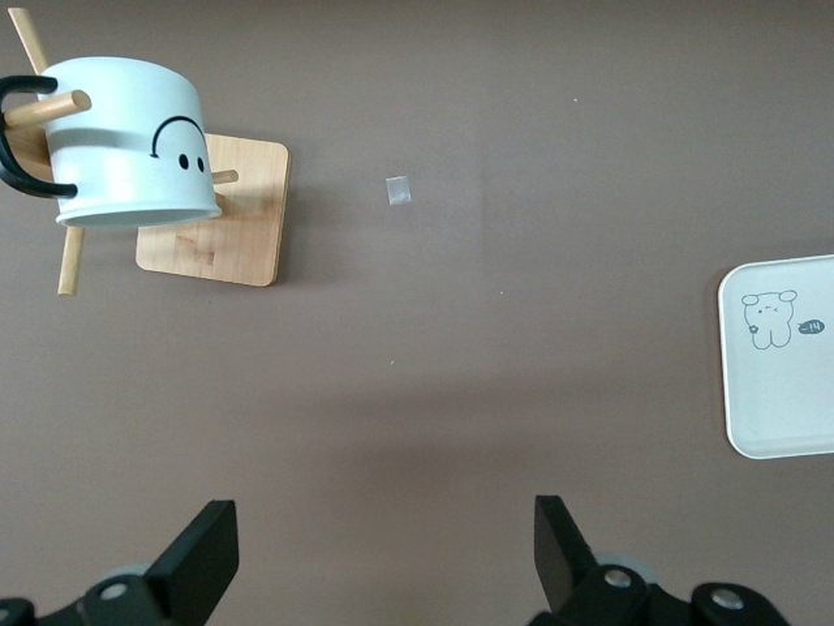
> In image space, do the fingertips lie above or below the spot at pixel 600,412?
Below
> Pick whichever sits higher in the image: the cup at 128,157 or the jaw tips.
The cup at 128,157
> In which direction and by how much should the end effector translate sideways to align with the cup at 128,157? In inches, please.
Left: 6.2 in
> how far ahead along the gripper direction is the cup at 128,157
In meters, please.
0.135 m
